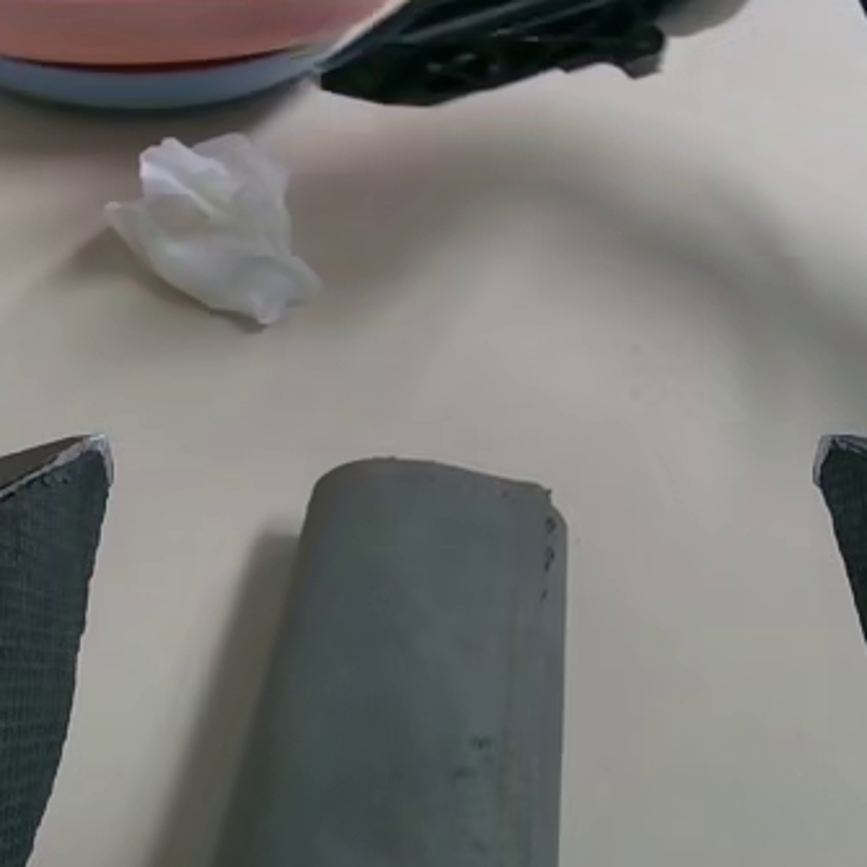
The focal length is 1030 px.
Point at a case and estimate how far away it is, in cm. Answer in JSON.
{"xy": [399, 744], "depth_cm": 17.9}
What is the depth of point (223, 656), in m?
0.226
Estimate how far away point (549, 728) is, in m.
0.186
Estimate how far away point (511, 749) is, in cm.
17.9
